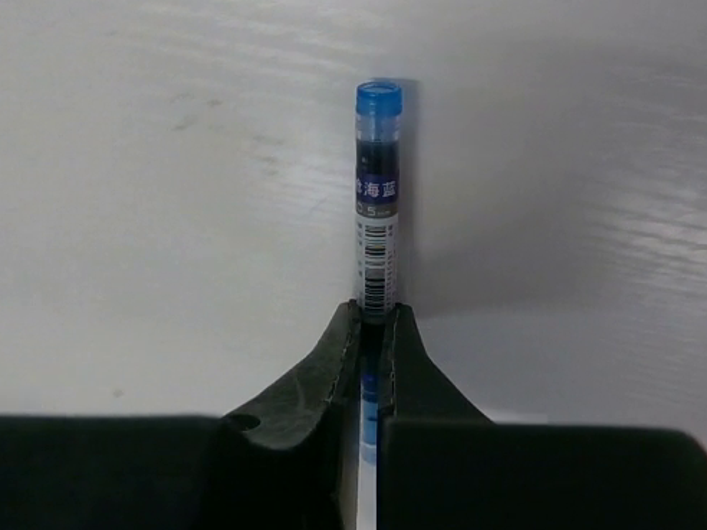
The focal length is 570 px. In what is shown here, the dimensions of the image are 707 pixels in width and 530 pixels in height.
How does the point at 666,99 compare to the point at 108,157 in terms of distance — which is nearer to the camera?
the point at 666,99

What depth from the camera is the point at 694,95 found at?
0.10m

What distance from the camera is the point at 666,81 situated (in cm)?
10.4

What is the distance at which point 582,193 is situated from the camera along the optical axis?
0.12 metres

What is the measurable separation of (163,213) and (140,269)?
2.3cm

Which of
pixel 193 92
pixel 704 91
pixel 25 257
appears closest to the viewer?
pixel 704 91

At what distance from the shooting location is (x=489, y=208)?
0.422ft

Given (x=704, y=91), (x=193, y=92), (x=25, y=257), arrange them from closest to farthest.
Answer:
(x=704, y=91), (x=193, y=92), (x=25, y=257)

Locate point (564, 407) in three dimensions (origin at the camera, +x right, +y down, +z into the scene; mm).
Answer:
(60, 41, 158)

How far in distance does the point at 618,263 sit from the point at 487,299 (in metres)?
0.03

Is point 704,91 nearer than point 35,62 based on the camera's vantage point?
Yes

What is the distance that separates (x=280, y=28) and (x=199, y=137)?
0.113 ft

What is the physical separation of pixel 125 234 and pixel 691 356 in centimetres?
15.4

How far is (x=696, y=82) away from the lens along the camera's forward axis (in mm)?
103

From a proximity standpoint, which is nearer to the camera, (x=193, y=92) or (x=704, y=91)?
(x=704, y=91)

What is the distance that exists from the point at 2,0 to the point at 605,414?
183 mm

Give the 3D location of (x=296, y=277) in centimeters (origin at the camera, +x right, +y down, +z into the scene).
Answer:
(-1.5, 0.3, 15.3)

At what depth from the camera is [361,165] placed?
0.12 m

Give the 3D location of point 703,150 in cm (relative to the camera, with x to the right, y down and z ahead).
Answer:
(7.2, -2.4, 10.9)

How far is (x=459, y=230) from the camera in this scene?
0.438 feet

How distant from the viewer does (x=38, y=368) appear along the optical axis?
0.20m

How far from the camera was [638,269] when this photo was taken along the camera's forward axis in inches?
5.04

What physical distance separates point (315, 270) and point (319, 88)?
49mm
